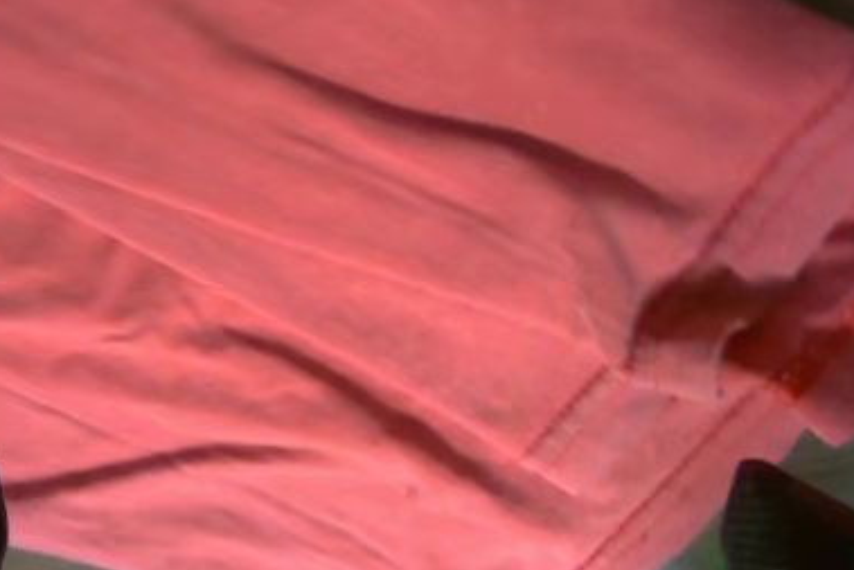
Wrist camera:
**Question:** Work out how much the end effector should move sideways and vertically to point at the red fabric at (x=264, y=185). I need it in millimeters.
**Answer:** Left 25 mm; up 10 mm.

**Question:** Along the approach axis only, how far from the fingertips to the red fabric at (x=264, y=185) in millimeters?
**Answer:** 101 mm.

